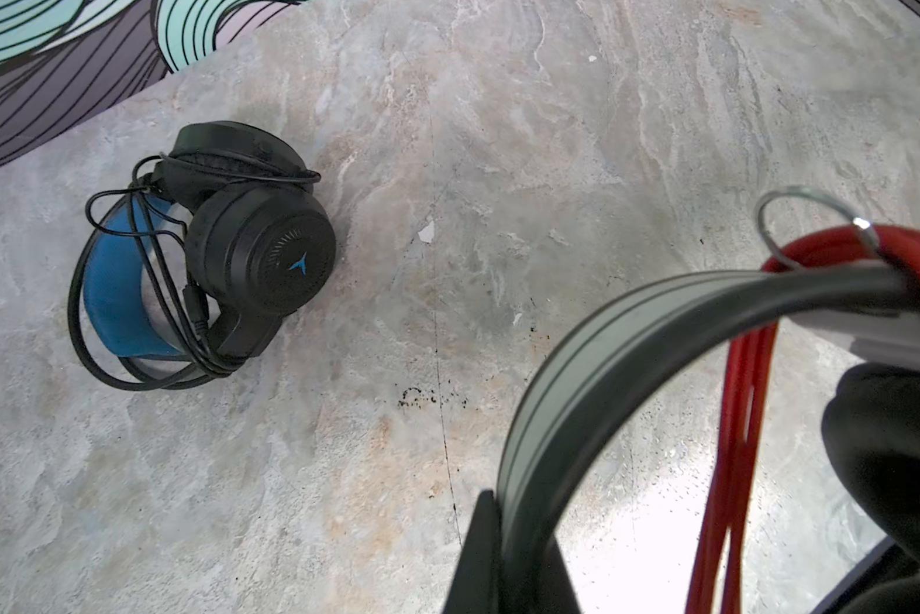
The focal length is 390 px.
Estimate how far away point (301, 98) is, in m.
0.413
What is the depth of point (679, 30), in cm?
42.4
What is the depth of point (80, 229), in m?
0.378
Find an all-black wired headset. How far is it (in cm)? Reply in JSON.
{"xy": [257, 241], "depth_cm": 27.1}
